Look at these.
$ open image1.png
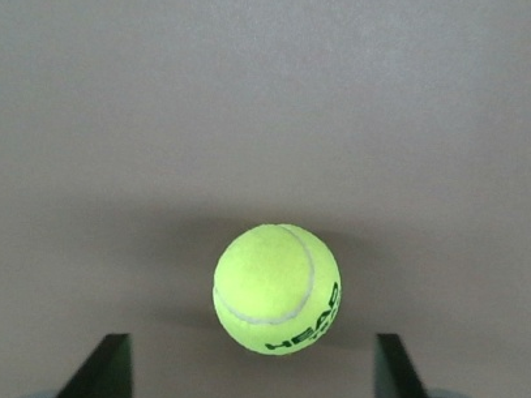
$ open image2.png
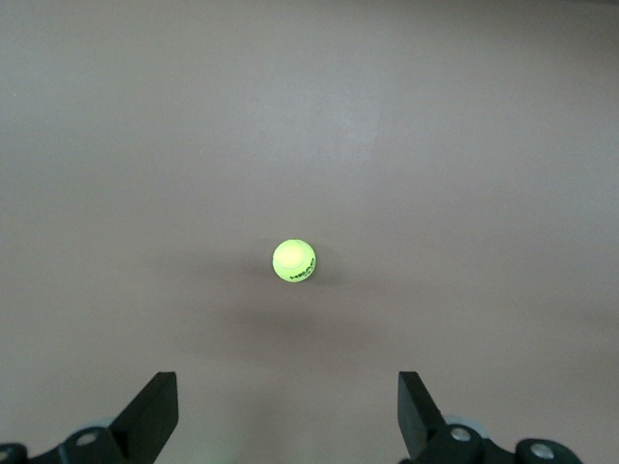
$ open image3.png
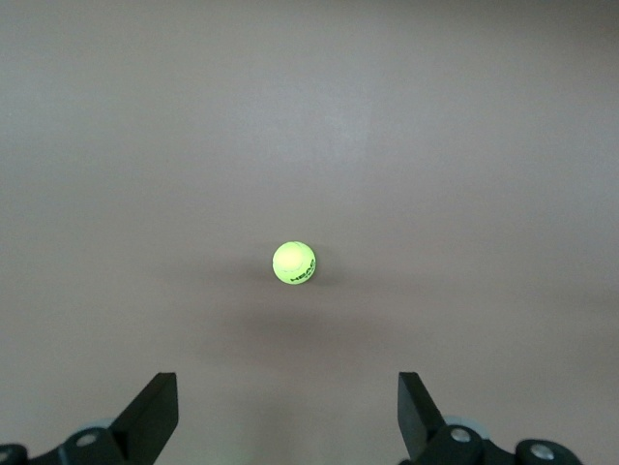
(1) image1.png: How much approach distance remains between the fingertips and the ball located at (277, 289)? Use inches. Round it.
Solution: 3
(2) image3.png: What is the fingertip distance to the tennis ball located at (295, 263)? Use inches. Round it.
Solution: 16
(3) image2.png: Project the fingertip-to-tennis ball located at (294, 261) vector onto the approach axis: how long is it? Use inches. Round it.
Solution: 16
